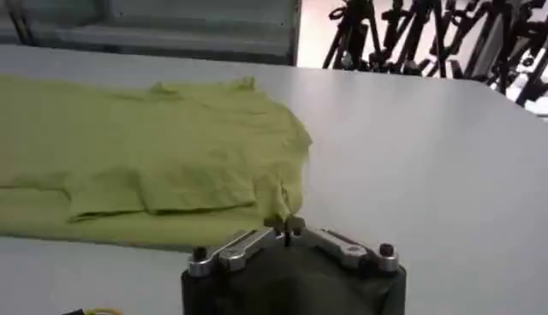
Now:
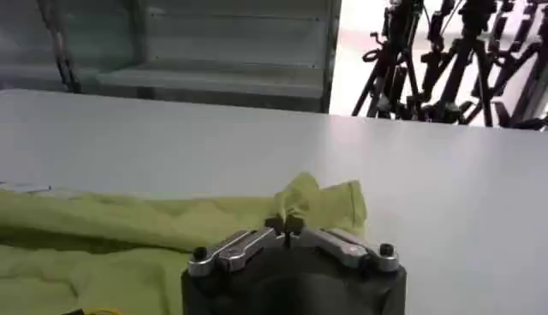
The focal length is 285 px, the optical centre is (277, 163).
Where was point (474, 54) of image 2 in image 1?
[432, 12]
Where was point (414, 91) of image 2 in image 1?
[377, 48]
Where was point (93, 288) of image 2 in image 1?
[81, 188]
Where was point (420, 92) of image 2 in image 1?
[382, 49]
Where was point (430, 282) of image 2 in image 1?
[339, 179]
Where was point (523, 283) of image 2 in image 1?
[405, 178]
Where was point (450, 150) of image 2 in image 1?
[385, 94]
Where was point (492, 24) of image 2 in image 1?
out of view
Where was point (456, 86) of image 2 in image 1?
[415, 44]
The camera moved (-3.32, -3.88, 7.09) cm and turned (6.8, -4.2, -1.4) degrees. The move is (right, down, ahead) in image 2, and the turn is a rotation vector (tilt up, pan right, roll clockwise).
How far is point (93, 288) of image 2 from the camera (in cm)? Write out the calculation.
Match in image 1: (81, 188)
Lens distortion: small
Without the rotation = (81, 188) rotated by (-6.8, 4.2, 1.4) degrees = (107, 216)
Disparity in y = 216 - 288 = -72 px
Pixels from centre = 216 - 163 = 53 px
Depth = (focal length × move down - pixels from centre × move ahead) / disparity = (285 × (-3.88) - 53 × 7.09) / (-72) = (-1105.8 - 375.77) / (-72) = -1481.57 / (-72) = 20.6 cm
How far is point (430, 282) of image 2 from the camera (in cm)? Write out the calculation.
Match in image 1: (339, 179)
Lens distortion: small
Without the rotation = (339, 179) rotated by (-6.8, 4.2, 1.4) degrees = (362, 216)
Disparity in x = 362 - 430 = -68 px
Pixels from centre = 362 - 277 = 85 px
Depth = (focal length × move right - pixels from centre × move ahead) / disparity = (285 × (-3.32) - 85 × 7.09) / (-68) = (-946.2 - 602.65) / (-68) = -1548.85 / (-68) = 22.8 cm
